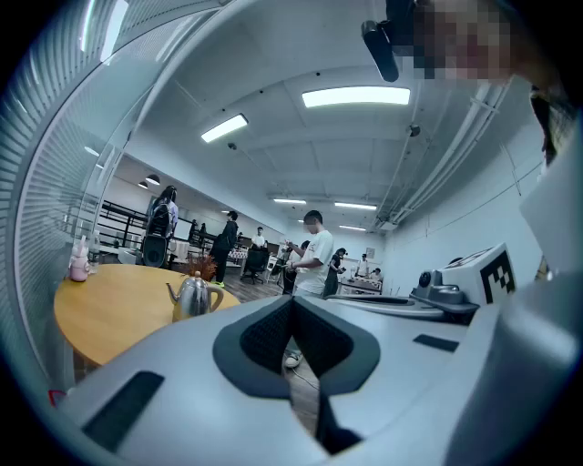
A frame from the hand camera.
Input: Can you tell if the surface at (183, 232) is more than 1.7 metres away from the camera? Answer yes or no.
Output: yes
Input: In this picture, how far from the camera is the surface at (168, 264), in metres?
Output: 2.55 metres
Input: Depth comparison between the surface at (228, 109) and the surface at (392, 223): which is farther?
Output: the surface at (392, 223)
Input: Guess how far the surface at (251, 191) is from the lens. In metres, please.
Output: 5.44 metres
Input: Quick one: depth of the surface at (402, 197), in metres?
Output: 3.18 metres
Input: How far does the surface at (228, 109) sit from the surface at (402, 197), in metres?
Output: 4.90 metres
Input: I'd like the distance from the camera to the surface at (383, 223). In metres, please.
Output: 4.35 metres
